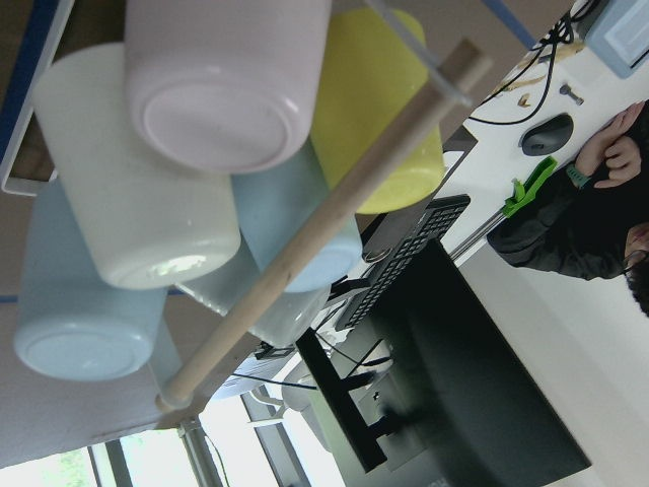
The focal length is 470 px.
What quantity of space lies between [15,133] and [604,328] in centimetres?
241.7

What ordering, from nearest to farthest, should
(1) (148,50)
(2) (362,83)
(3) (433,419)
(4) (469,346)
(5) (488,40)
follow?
(1) (148,50) < (2) (362,83) < (5) (488,40) < (4) (469,346) < (3) (433,419)

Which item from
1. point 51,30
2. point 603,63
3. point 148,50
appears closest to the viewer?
point 148,50

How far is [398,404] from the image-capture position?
2.385 feet

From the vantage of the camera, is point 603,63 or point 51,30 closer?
point 51,30

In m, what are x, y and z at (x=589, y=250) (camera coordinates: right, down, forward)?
(0.655, 0.020, 1.162)

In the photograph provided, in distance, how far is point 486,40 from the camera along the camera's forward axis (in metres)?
0.426

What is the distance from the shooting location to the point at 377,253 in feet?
2.609

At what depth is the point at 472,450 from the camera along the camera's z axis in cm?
61.9

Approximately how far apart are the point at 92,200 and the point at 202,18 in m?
0.080

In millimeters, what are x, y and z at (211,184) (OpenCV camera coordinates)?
(-45, -23, 183)

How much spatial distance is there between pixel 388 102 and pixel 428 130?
1.92 inches

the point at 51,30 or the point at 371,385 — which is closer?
the point at 51,30

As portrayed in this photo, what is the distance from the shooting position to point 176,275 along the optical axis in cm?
19.2

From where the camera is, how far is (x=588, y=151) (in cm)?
100.9

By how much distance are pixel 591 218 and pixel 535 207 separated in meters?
0.205

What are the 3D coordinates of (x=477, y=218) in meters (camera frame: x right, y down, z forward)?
(0.339, -0.052, 1.052)

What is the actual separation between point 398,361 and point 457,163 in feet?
1.013

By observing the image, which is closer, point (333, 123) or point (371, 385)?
point (333, 123)

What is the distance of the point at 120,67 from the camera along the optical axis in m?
0.172

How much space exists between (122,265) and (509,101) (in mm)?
693

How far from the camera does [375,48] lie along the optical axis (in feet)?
0.710

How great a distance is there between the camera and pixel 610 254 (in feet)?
3.818
